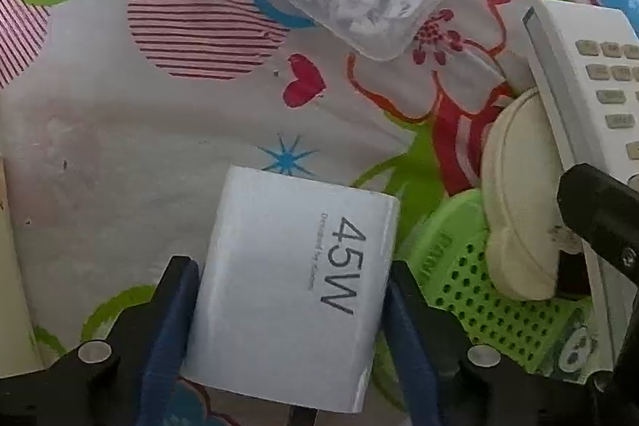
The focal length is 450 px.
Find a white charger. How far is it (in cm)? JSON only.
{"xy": [289, 302], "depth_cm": 10.0}
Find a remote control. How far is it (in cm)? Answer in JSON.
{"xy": [600, 93], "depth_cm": 10.7}
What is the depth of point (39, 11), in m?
0.144
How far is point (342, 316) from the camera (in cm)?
9.9
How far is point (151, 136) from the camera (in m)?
0.138
